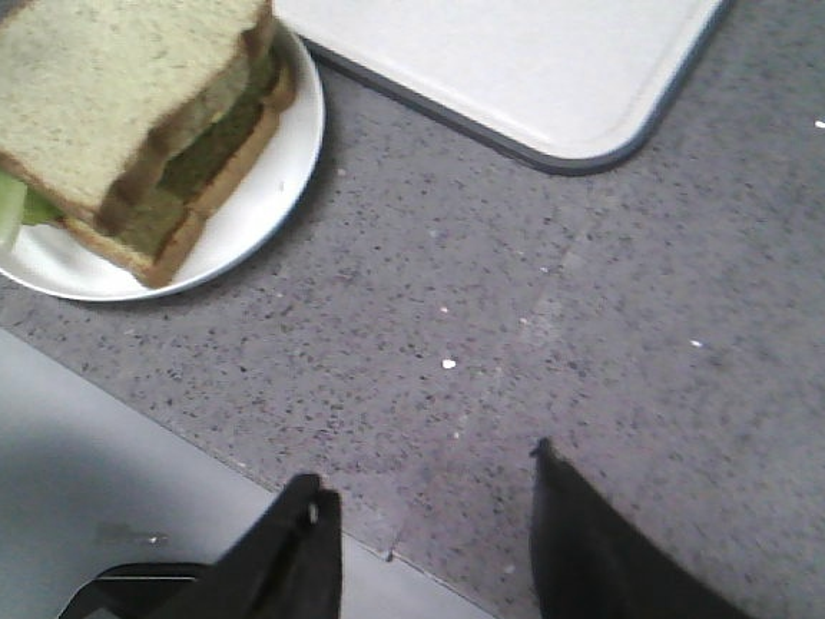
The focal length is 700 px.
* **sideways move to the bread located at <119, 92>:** Left by 5.1 inches
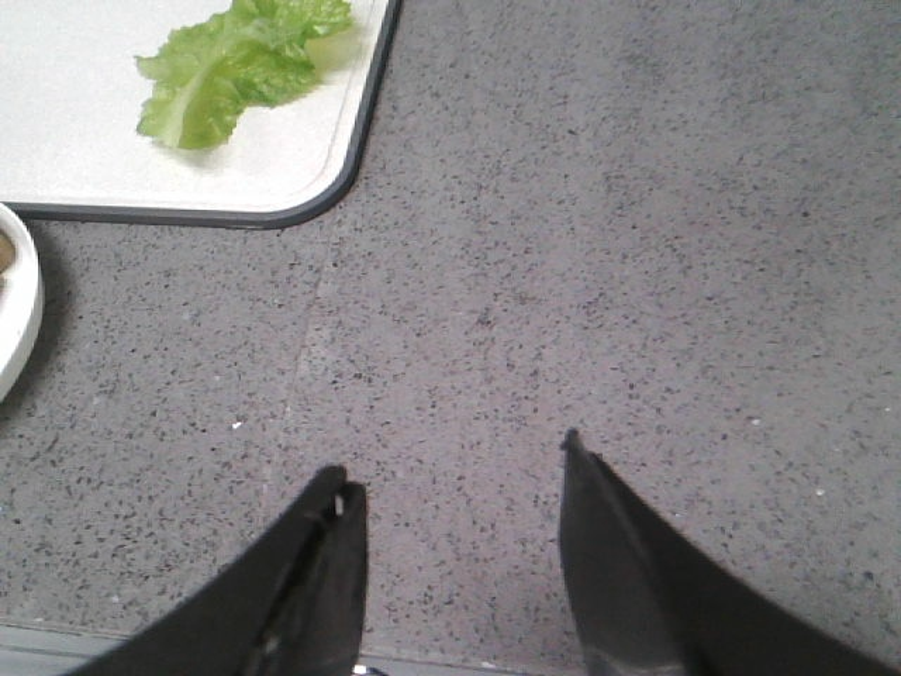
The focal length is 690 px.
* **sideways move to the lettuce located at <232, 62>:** Left by 5.1 inches
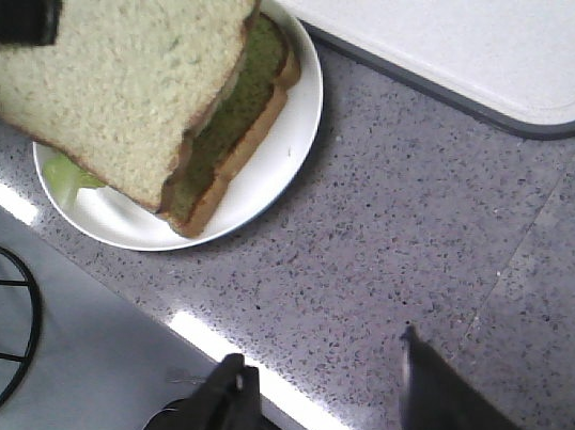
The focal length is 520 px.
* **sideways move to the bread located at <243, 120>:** Left by 1.9 inches
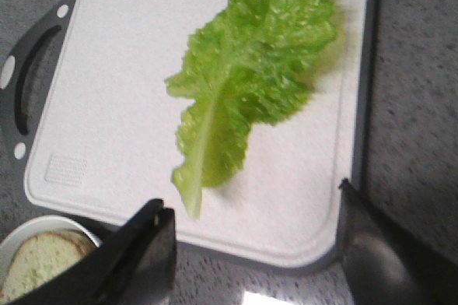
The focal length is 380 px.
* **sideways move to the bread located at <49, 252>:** Left by 5.7 inches
